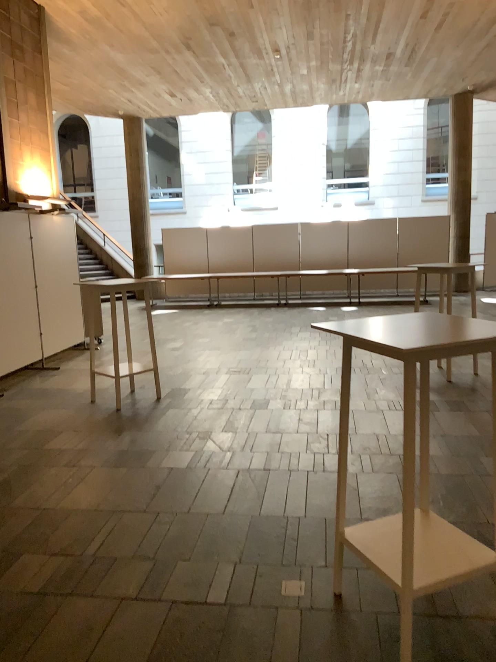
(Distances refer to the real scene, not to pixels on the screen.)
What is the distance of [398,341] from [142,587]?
1585mm

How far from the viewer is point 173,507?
3215 millimetres

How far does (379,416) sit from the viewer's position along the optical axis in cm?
462

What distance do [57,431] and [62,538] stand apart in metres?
1.74

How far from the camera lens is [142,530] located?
2963 mm

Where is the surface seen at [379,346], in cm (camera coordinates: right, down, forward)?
(48, 8, 200)

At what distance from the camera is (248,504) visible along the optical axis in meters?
3.21

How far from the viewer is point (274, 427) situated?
4.50 meters

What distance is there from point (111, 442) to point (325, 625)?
8.24 ft

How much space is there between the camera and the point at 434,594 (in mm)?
2246

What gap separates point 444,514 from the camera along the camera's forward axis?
3.01 metres

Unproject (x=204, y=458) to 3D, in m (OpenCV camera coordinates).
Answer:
(-0.30, 0.95, 3.92)

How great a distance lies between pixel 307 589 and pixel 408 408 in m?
1.05

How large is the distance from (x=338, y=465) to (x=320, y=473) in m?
1.43

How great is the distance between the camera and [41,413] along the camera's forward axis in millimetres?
4992

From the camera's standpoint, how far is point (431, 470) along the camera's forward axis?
11.6 feet

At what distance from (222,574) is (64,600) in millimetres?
694

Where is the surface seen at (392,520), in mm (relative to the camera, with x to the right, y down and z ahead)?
(659, 885, 2496)
